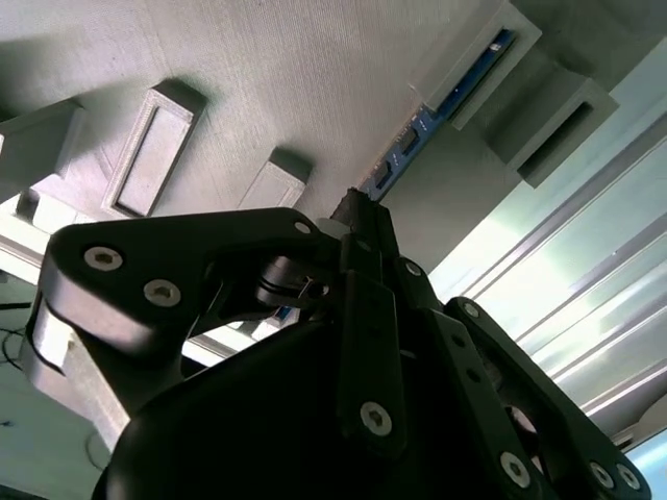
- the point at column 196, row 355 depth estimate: 24 centimetres
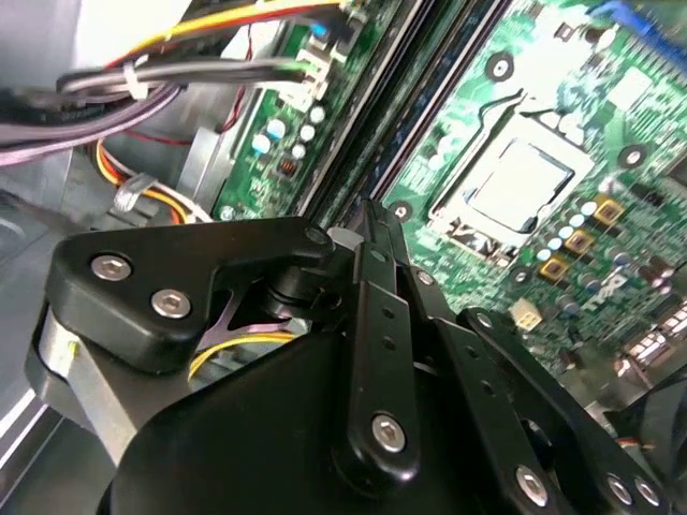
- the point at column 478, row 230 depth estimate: 21 centimetres
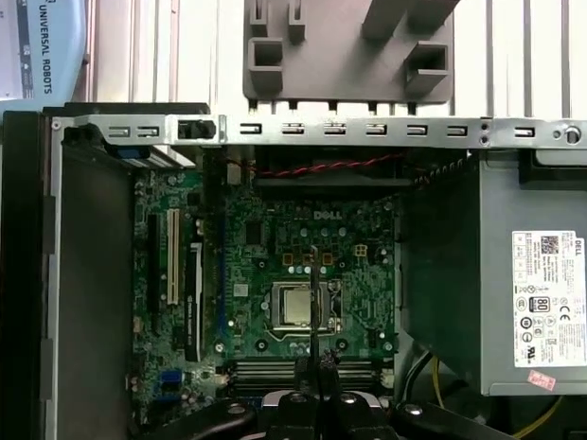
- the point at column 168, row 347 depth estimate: 34 centimetres
